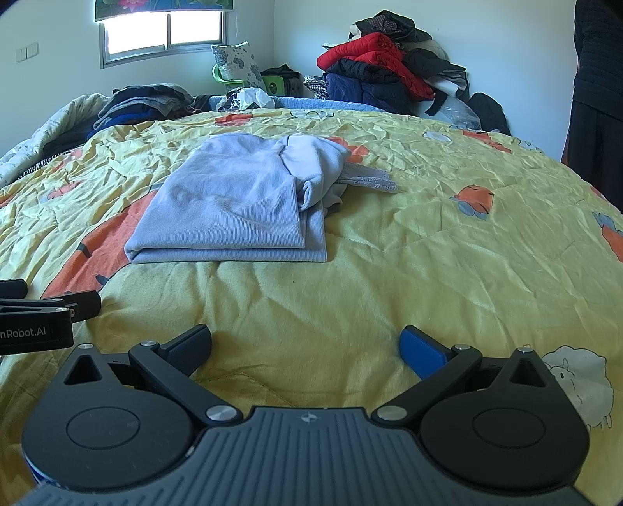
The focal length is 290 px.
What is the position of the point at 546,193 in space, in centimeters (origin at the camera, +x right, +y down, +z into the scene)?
(36.5, -10.3, 32.2)

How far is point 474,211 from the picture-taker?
10.11 inches

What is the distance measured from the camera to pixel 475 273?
0.184 metres

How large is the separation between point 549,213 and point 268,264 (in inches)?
13.55

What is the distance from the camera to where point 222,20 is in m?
1.783

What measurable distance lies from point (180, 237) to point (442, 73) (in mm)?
1772

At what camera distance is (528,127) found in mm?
1352

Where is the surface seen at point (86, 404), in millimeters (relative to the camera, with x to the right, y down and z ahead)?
(-49, 32, 44)

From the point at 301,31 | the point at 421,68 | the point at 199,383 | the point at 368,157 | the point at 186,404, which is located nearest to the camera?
the point at 186,404

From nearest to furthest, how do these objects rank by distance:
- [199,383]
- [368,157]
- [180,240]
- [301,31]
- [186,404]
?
[186,404] < [199,383] < [180,240] < [368,157] < [301,31]

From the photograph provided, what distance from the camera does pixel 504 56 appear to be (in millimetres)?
1200

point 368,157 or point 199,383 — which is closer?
point 199,383

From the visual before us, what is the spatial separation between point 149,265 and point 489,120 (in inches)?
76.54

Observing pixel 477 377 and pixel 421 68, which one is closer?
pixel 477 377

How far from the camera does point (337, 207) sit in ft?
0.807

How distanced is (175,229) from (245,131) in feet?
1.150

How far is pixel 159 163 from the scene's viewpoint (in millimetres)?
369

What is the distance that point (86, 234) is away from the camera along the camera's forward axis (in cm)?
22.3

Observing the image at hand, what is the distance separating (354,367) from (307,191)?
13.2 cm

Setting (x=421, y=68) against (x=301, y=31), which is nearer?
(x=421, y=68)

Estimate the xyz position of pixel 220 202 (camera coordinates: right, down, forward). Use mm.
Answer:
(-68, -46, 219)

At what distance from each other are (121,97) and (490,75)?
2.047 metres

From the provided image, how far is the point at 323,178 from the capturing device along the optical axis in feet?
0.716
